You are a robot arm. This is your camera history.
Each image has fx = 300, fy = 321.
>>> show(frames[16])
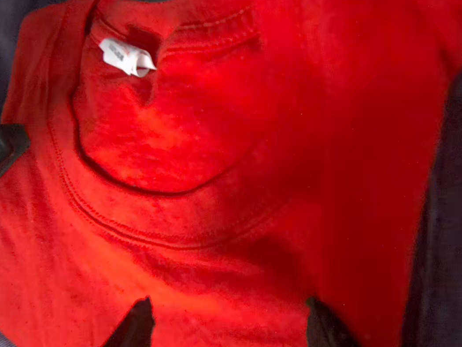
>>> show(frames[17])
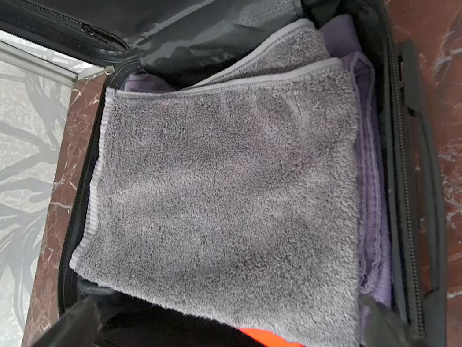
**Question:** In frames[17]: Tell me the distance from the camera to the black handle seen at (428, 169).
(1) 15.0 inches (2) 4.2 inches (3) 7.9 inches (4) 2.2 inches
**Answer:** (3)

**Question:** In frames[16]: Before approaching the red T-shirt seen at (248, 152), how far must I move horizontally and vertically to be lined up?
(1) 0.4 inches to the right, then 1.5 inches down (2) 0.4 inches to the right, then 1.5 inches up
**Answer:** (2)

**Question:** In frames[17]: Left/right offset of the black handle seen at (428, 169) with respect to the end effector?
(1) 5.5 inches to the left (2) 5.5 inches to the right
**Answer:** (2)

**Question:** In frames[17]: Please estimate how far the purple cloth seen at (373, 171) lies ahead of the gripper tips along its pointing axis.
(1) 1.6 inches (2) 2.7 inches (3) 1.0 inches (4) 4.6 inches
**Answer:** (4)

